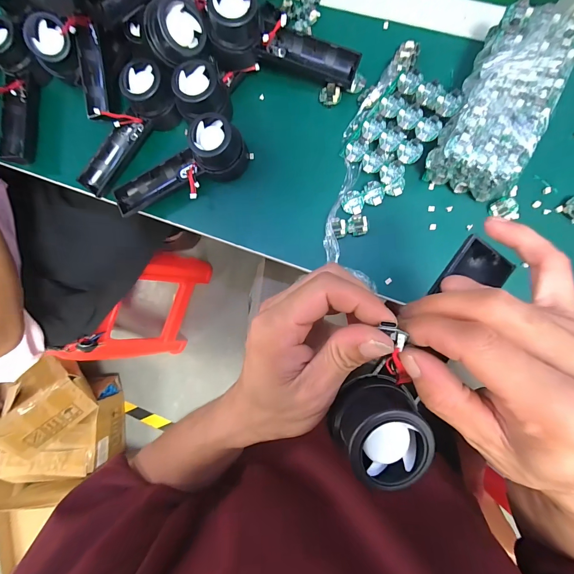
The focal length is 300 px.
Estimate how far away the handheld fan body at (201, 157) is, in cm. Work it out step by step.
Opposite edges: (124, 215), (230, 122)
Physical span ~ 15.9 cm
Span in the image = sqrt((230 - 124)**2 + (215 - 122)**2) = 141 px
Depth = focal length * physical span / span in the image = 300 * 15.9 / 141 = 33.8 cm
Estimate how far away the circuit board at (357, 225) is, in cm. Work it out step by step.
Opposite edges: (357, 214), (357, 236)
Physical span ~ 2.5 cm
Span in the image = 236 - 214 = 22 px
Depth = focal length * physical span / span in the image = 300 * 2.5 / 22 = 34.1 cm
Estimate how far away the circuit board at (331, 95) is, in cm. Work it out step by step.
Opposite edges: (330, 83), (330, 107)
Physical span ~ 2.7 cm
Span in the image = 107 - 83 = 24 px
Depth = focal length * physical span / span in the image = 300 * 2.7 / 24 = 33.8 cm
